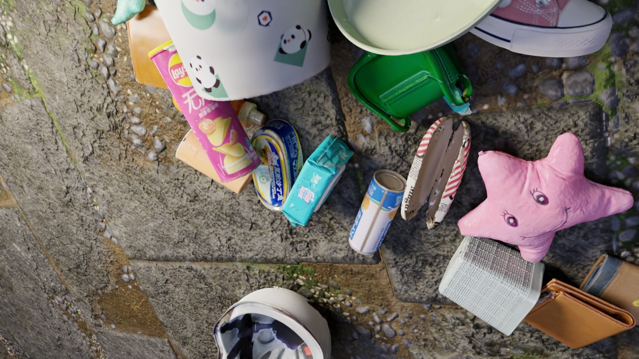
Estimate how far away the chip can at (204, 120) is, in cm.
67.0
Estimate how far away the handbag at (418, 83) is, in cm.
56.5
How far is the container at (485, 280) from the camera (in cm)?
65.2
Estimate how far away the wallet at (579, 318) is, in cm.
63.2
